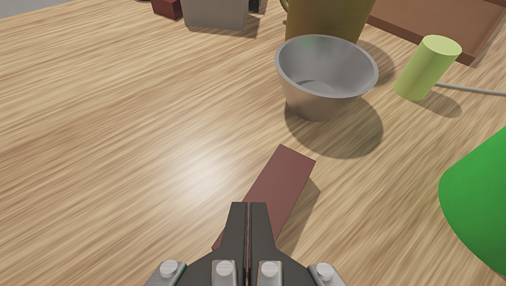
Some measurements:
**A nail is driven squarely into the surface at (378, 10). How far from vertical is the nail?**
0 deg

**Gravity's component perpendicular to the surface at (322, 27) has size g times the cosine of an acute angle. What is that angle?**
88 deg

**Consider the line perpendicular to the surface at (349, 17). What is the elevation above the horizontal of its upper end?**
2 deg

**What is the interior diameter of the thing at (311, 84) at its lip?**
0.074 meters

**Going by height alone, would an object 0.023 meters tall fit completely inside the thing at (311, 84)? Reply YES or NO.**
YES

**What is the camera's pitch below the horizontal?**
54 deg

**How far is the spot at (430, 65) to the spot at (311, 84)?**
0.097 meters

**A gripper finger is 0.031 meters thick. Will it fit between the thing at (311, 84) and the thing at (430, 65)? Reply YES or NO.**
YES

